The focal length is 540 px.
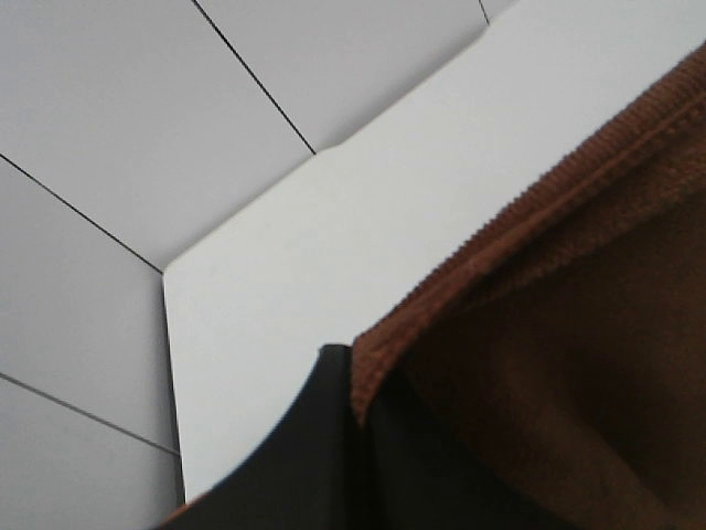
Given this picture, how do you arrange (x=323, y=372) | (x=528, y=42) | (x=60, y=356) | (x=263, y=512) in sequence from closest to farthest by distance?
(x=263, y=512) → (x=323, y=372) → (x=60, y=356) → (x=528, y=42)

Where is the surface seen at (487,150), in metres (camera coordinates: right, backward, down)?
(0.167, -0.671, -0.111)

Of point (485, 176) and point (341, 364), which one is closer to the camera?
point (341, 364)

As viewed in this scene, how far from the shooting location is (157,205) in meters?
0.76

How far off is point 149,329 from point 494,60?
2.014ft

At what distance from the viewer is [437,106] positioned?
76.5 centimetres

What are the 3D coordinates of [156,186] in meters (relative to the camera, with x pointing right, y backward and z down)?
(-0.264, -0.740, -0.074)

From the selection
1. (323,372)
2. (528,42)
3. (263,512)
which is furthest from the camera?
(528,42)

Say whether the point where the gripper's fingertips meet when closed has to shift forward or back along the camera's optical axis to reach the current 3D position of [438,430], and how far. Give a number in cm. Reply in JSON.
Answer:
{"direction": "back", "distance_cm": 3.8}

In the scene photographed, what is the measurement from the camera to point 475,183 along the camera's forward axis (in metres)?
0.65

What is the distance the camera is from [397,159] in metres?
0.74

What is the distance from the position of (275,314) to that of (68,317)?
0.24m

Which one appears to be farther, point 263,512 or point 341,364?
point 341,364

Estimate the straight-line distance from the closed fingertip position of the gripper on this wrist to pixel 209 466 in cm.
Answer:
57.4

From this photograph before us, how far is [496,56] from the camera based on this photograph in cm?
75.9

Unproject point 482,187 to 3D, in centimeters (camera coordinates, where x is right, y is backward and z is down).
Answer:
(15.5, -64.3, -6.4)

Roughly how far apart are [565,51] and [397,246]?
1.090 feet

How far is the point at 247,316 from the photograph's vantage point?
0.72m

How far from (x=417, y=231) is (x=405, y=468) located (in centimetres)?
58.8

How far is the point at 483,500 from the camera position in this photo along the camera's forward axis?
0.06m

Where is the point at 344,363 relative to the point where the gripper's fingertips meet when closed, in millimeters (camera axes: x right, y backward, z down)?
(-1, 16, -8)

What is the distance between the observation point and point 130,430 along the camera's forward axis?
65.1 centimetres

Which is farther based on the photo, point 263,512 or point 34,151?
point 34,151

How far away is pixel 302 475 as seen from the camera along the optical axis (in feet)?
0.23

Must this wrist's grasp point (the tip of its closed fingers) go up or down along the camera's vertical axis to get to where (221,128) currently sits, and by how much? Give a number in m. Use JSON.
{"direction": "up", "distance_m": 0.181}

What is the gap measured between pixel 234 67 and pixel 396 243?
0.30 metres

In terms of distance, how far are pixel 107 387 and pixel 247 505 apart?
666mm
